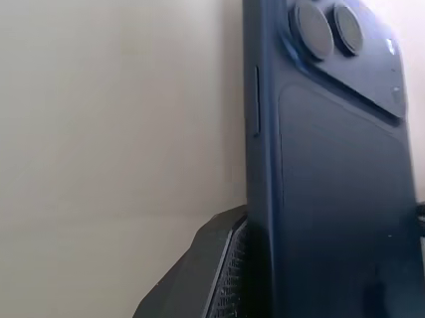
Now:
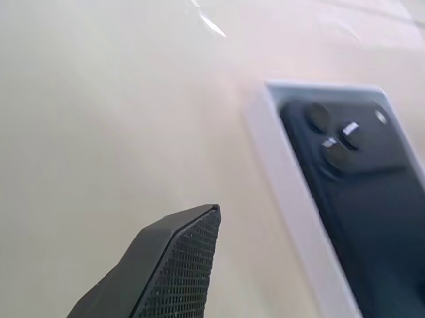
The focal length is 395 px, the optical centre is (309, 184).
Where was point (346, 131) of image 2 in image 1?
moved
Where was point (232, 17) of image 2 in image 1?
out of view
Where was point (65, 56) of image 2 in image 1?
out of view
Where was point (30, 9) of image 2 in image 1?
out of view
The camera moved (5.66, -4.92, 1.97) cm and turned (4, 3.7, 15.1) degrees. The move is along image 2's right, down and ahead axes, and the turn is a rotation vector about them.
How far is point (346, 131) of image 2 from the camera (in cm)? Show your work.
Match in image 1: it moved, so can't triangulate
Depth by eye ≈ 19.5 cm
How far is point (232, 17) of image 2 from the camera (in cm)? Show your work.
Match in image 1: out of view, so can't triangulate
Depth by eye ≈ 20.7 cm
